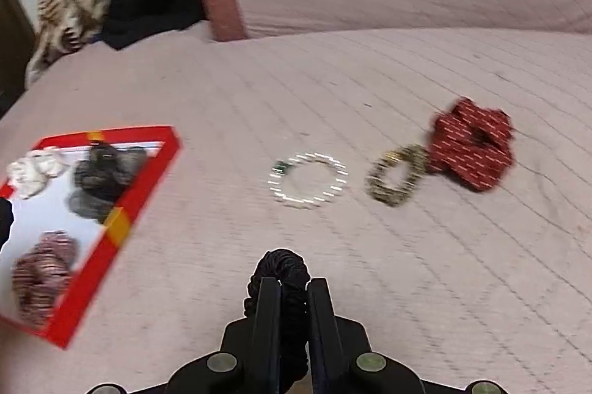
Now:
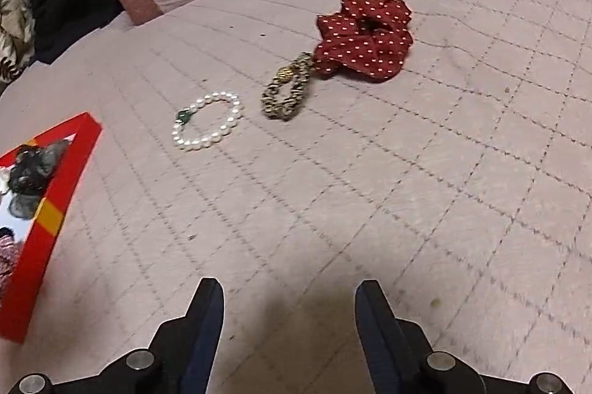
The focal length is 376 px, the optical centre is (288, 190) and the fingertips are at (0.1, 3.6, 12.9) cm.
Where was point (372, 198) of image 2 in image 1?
[464, 302]
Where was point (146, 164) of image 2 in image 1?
[235, 205]
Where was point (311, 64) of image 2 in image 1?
[426, 161]
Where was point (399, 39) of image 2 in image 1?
[504, 159]
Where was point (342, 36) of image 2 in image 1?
[457, 141]
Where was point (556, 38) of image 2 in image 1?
out of view
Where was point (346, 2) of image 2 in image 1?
[461, 106]
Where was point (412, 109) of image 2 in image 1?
[504, 227]
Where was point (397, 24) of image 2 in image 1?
[503, 143]
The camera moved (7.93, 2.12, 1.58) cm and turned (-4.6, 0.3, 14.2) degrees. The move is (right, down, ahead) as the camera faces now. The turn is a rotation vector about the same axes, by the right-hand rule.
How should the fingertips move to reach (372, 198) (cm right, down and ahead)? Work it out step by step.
In image 1: (464, 302)
Lens distortion: too large to triangulate
Depth ≈ 20.7 cm
Right of the camera = (x − centre x) × depth / focal length = (372 − 288) × 20.7 / 376 = 4.6 cm
Down from the camera = (y − centre y) × depth / focal length = (198 − 190) × 20.7 / 376 = 0.4 cm
Offset = (right, down, depth) − fingertips = (4.6, 0.4, 20.7) − (0.1, 3.6, 12.9) = (4.5, -3.2, 7.8) cm
Would closing now pinch that exact spot? no
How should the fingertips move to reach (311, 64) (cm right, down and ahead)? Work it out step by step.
In image 1: (426, 161)
Lens distortion: small
Without the rotation = (426, 161) rotated by (4.6, -0.3, -14.2) degrees = (410, 98)
Parallax in x = 410 − 311 = 99 px
Pixels from centre = 410 − 288 = 122 px
Depth = (focal length × move right − pixels from centre × move ahead) / parallax = (376 × 7.93 − 122 × 1.58) / 99 = (2981.68 − 192.76) / 99 = 2788.92 / 99 = 28.2 cm
Right of the camera ≈ 1.8 cm
Down from the camera ≈ -9.9 cm
Offset = (right, down, depth) − fingertips = (1.8, -9.9, 28.2) − (0.1, 3.6, 12.9) = (1.7, -13.5, 15.3) cm
Would closing now pinch that exact spot? no
